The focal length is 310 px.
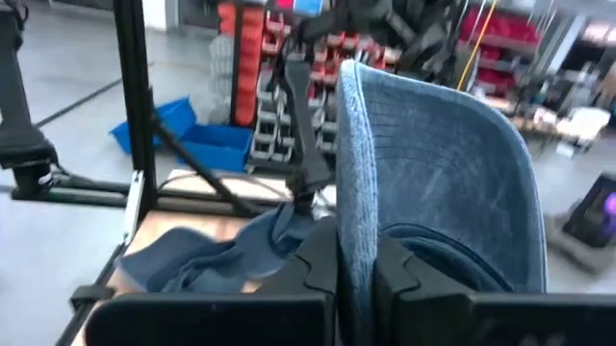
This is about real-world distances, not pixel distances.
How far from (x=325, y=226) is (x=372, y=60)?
7.763 feet

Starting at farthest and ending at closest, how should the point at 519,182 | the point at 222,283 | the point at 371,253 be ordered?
the point at 222,283 > the point at 519,182 > the point at 371,253

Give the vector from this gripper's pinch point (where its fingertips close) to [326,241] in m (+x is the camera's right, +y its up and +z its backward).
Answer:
(-0.006, 0.001, 0.028)

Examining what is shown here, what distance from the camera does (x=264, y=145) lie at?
2.487m

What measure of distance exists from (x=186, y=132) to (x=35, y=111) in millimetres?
1414

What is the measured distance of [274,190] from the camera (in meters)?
0.888

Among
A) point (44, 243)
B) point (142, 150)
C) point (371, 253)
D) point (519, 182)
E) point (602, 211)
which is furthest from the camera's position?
point (602, 211)

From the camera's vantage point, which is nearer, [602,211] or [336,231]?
[336,231]

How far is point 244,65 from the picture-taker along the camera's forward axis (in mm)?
2560

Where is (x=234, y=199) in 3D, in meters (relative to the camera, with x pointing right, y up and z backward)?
(-0.181, -0.058, -0.745)

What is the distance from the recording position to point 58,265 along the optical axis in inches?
59.81

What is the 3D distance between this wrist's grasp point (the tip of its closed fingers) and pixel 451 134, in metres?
0.083

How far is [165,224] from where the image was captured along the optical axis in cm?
70.7

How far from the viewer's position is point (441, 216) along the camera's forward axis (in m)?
0.154

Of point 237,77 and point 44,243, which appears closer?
point 44,243

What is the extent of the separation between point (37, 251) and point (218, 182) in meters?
1.504

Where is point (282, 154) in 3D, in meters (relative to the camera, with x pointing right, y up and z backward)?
(-0.219, 0.168, -2.493)

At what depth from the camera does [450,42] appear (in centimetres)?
40.1

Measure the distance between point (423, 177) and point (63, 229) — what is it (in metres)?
2.151

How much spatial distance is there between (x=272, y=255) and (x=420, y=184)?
22.20 inches

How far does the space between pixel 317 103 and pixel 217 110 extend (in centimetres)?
104.3

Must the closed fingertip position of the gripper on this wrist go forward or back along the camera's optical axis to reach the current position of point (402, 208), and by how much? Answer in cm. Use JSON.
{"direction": "forward", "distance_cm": 4.3}

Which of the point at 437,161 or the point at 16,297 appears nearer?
the point at 437,161

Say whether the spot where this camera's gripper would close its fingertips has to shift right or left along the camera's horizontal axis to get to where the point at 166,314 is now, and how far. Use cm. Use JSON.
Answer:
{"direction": "left", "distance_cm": 2.7}

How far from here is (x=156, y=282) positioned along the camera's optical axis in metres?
0.541

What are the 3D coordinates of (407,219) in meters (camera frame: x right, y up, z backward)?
(0.048, -0.022, -0.152)

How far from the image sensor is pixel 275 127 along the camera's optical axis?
2.403 metres
